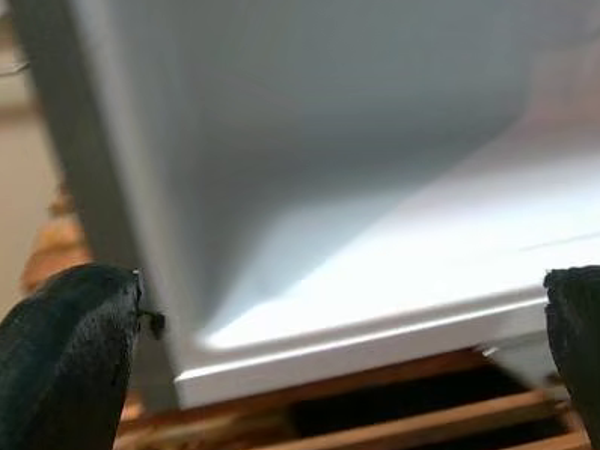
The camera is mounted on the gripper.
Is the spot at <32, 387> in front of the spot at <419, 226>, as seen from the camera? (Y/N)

Y.

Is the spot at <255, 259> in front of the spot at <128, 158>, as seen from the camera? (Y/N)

N.

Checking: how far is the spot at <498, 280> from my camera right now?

About 12.9 inches.

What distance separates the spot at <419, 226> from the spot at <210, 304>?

About 5.5 inches.

